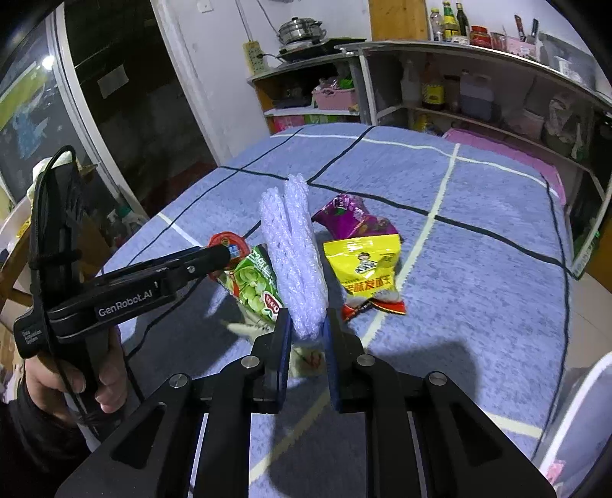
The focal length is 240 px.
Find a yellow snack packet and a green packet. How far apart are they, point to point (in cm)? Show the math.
Yellow snack packet: pixel (364, 263), depth: about 15.2 cm
Green packet: pixel (251, 282), depth: about 16.3 cm
Offset in the image plane: about 7.8 cm
Depth offset = 16.3 - 15.2 = 1.1 cm
Total distance = sqrt(offset in the image plane^2 + depth offset^2) = sqrt(7.8^2 + 1.1^2) = 7.9 cm
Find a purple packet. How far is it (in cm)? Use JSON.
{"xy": [347, 218], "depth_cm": 17.6}
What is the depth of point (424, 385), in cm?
6.1
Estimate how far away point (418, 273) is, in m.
0.168
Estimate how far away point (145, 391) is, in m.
0.150
